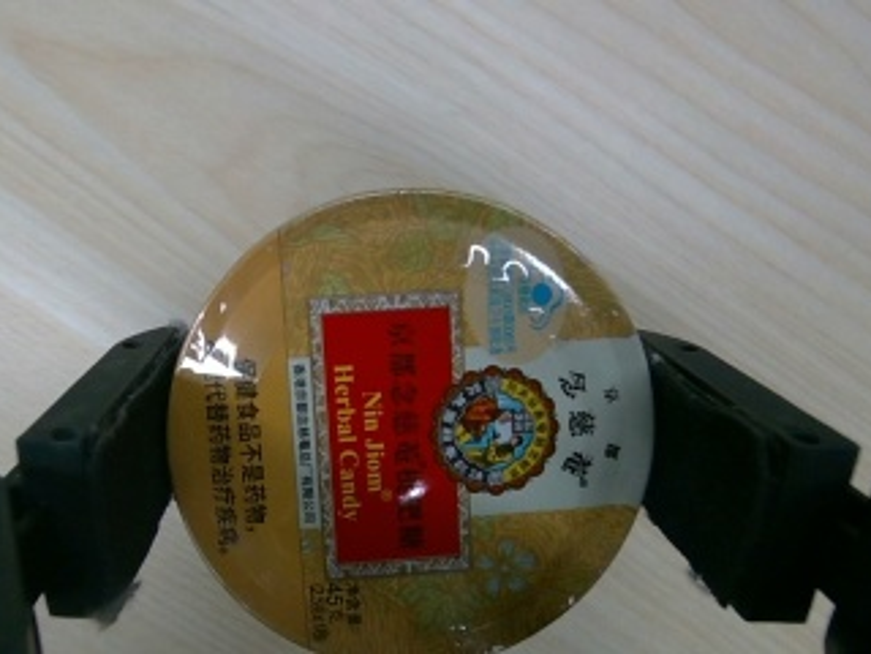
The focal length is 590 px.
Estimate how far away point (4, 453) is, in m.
0.14
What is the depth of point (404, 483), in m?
0.07
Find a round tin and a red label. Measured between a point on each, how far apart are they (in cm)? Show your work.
Round tin: at (412, 393), depth ≈ 7.1 cm
Red label: at (387, 347), depth ≈ 7.0 cm
Difference across the image ≈ 0.6 cm
Depth difference = 7.1 - 7.0 = 0.1 cm
Distance = √(difference across the image² + depth difference²) = √(0.6² + 0.1²) = 0.6 cm
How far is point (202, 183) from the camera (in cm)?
14.5
